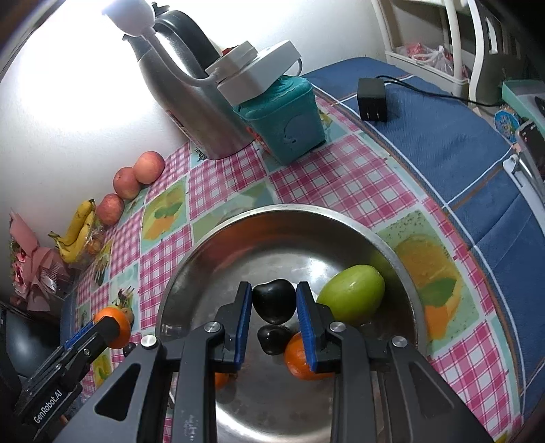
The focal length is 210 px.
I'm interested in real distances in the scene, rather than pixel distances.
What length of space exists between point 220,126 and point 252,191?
11.6 cm

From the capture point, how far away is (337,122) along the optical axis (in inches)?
9.72

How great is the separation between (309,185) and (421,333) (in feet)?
0.576

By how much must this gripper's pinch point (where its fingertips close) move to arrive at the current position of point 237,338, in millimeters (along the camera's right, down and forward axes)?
(-15, 6, -52)

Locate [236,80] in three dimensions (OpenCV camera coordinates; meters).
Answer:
(-0.033, -0.144, 0.155)

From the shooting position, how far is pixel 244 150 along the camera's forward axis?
300 millimetres

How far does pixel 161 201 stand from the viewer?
13.25 inches

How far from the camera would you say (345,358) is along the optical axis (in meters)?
0.060

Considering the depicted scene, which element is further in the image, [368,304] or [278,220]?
[278,220]

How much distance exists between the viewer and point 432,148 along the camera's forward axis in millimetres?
171

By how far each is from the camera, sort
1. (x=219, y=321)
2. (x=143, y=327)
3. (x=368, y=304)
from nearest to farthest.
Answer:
(x=219, y=321)
(x=368, y=304)
(x=143, y=327)

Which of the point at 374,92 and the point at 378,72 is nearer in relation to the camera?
the point at 374,92

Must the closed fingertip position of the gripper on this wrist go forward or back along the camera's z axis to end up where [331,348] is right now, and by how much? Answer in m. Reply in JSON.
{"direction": "back", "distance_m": 0.057}

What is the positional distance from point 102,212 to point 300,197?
0.469 m

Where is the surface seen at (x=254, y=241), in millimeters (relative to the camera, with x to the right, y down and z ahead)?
(-16, 6, 200)

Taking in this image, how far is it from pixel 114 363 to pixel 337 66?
725 mm

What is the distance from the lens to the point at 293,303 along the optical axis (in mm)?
129

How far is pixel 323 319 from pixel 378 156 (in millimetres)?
189

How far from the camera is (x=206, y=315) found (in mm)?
199

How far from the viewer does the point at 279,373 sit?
0.483 feet

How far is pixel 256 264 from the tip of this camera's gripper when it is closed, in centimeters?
7.4

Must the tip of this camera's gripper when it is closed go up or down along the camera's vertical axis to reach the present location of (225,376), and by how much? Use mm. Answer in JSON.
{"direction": "down", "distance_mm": 88}

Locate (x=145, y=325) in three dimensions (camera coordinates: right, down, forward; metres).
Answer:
(-0.174, 0.126, 0.232)

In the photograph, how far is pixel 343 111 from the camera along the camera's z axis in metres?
0.253

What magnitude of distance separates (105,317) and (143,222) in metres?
0.265

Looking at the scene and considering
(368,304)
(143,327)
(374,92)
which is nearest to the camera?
(368,304)
